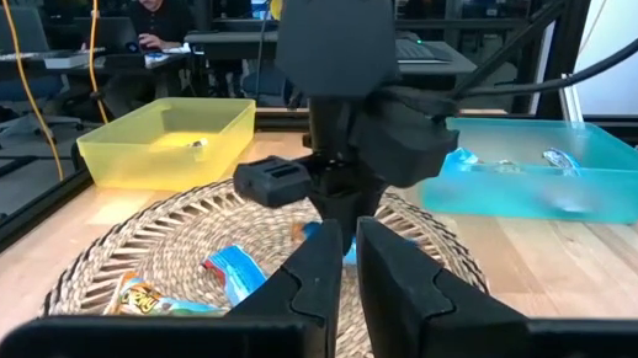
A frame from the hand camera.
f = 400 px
From the lens, the spot at pixel (x=556, y=288) is about 0.4 m away.
The distance between the camera and the spot at pixel (x=28, y=161) comes out to 3.0 m.
The spot at pixel (x=211, y=1) sits 1.1 m from the camera.
The z-distance from the camera to the spot at pixel (x=310, y=182) is 0.3 m.
The range from the camera to the spot at pixel (x=15, y=71) is 1.9 m.
The distance between the lens and the spot at pixel (x=198, y=81) is 1.3 m.
Measured in 3D, the distance from the spot at pixel (x=28, y=161) to the spot at pixel (x=556, y=288) is 3.6 m.
Measured from the camera, the spot at pixel (x=65, y=131) is 3.4 m away.
